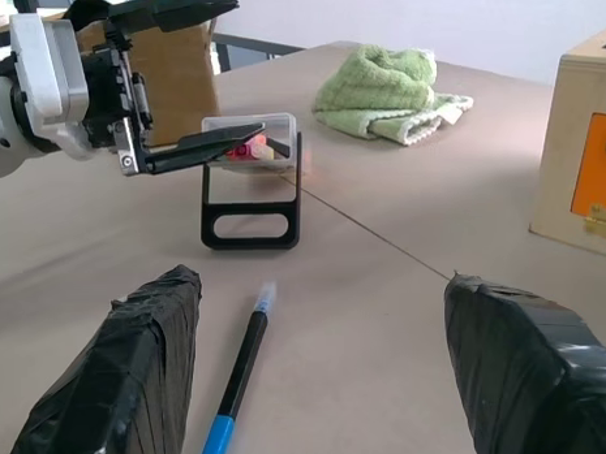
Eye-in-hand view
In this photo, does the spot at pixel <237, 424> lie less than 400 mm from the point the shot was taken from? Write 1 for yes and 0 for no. 1
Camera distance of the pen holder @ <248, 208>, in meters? 0.388
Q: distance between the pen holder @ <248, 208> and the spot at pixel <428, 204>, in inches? 6.1
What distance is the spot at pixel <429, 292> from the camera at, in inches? 13.8
